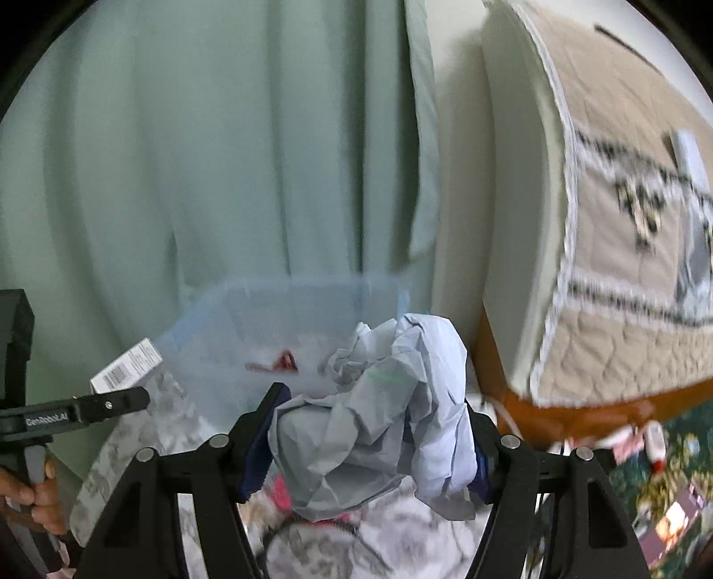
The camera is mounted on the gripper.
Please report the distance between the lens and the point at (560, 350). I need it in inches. ~9.3 inches
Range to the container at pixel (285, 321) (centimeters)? ~42.9 centimeters
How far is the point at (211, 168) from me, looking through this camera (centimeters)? ~33.8 centimeters
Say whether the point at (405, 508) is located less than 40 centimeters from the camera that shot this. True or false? true
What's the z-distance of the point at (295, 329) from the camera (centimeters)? ~43.5 centimeters
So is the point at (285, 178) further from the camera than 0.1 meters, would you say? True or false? true
